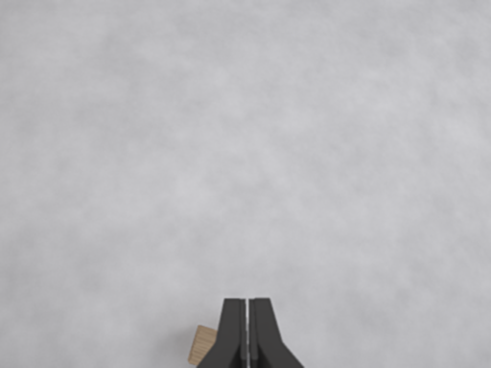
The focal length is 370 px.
### Where does point (267, 160) sit laterally compared with the fingertips? A rough figure will do.
right: 1 inch

### How far are the pincers' tips from the block? A rough figure will do.
7 inches

### How far ahead of your fingertips is point (249, 284), counting only the way the gripper faces? A rough figure will do.
7 inches

